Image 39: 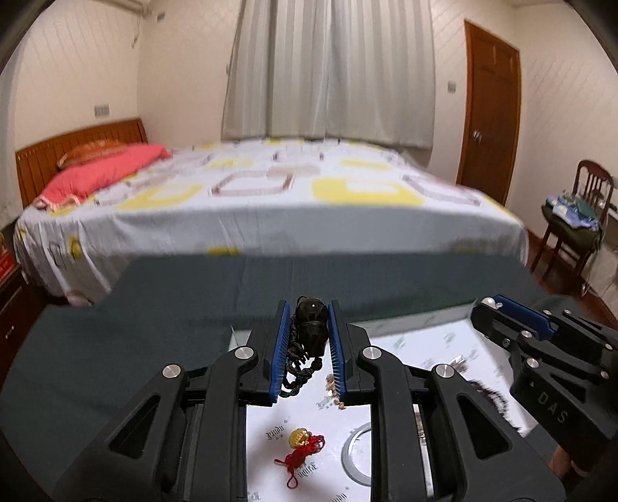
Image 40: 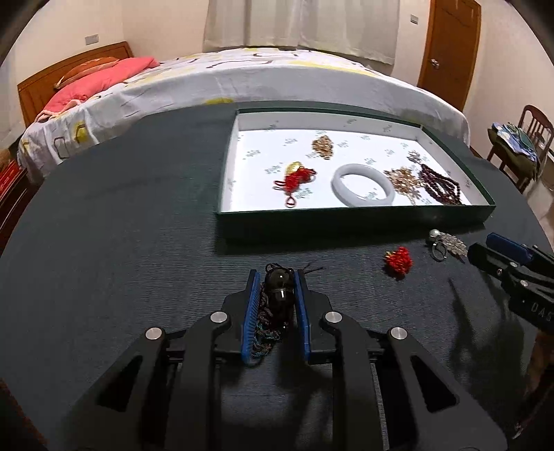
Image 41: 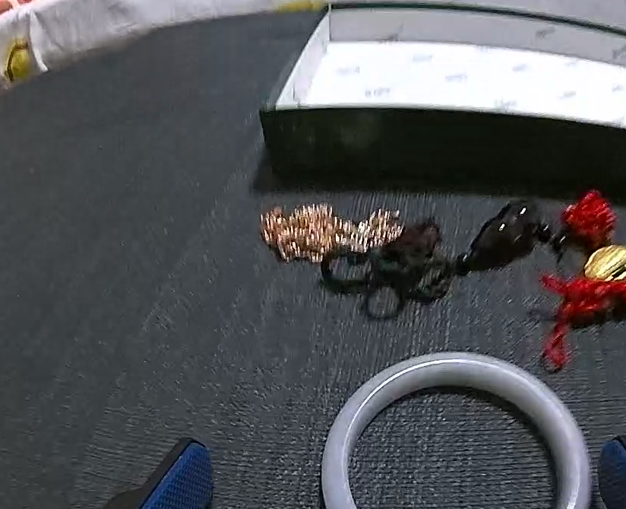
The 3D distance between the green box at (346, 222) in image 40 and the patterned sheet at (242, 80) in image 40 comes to 19.2 inches.
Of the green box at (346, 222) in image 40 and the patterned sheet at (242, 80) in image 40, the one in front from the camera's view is the green box.
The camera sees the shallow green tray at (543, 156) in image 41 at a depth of 7.1 inches.
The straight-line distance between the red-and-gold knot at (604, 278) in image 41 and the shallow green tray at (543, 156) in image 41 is 2.5 inches.
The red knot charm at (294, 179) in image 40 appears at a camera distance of 7.9 inches.
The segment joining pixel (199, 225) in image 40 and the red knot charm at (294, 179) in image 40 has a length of 3.8 inches.
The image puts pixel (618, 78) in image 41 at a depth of 11.6 inches.
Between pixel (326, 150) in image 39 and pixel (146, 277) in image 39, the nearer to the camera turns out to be pixel (146, 277) in image 39.
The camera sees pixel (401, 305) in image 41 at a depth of 6.0 inches.
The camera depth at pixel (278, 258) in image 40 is 6.1 inches.
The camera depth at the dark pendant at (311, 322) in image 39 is 4.3 inches.
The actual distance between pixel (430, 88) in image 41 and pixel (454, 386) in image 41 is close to 8.1 inches.
